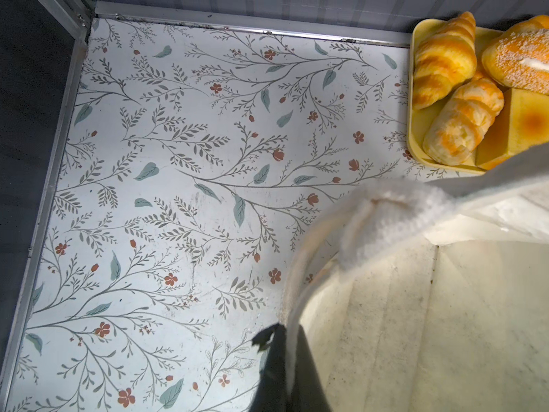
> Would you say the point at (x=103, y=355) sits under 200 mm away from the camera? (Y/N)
N
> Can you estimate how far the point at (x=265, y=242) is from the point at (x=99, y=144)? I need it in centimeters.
They're about 25.1 cm apart.
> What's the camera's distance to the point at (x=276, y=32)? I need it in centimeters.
About 36.0 cm from the camera.
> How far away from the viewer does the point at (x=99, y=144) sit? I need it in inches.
The depth is 12.7 in.
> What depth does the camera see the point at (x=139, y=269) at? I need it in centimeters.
29.5 cm.
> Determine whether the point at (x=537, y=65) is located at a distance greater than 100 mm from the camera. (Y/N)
Y
